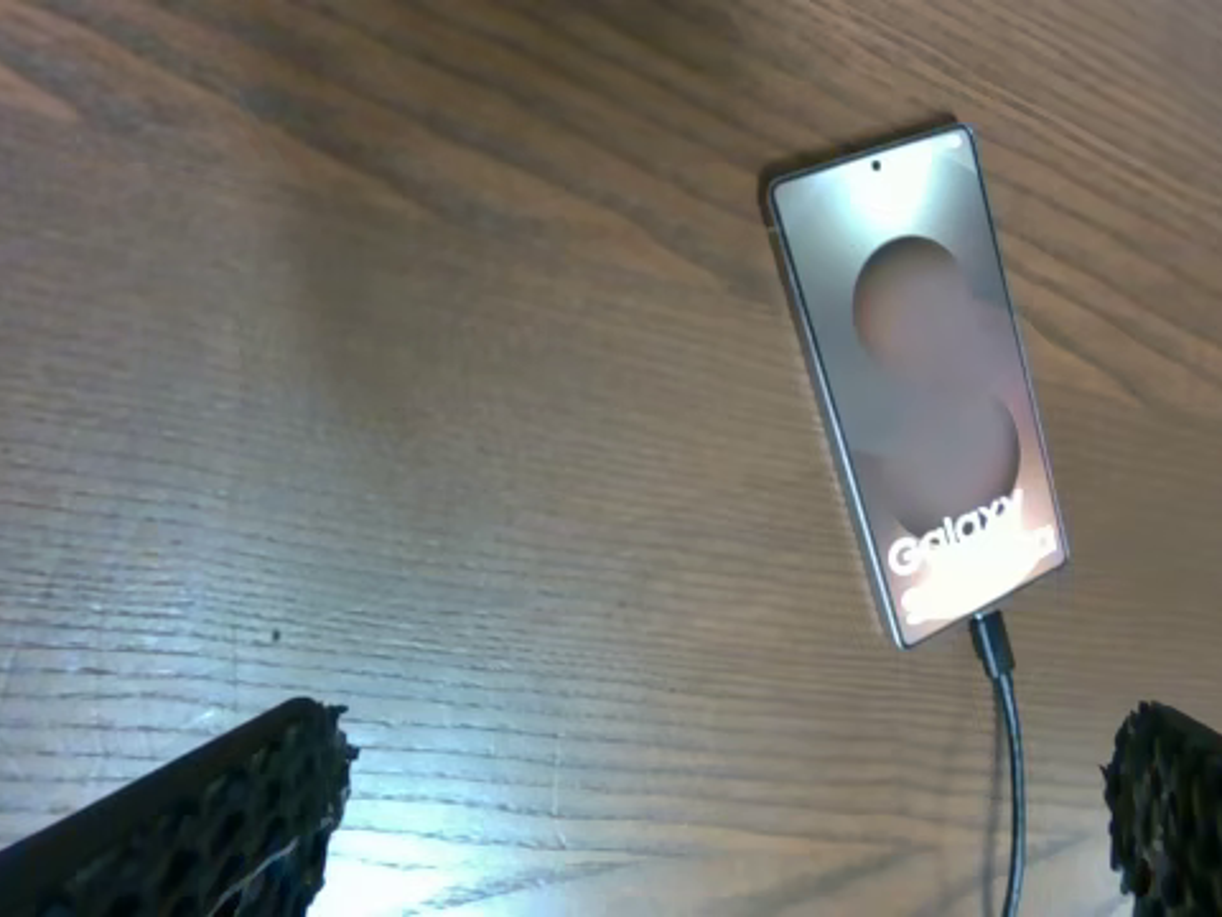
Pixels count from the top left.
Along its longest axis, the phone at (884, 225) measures 16.0 cm.
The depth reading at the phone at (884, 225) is 26.0 cm.
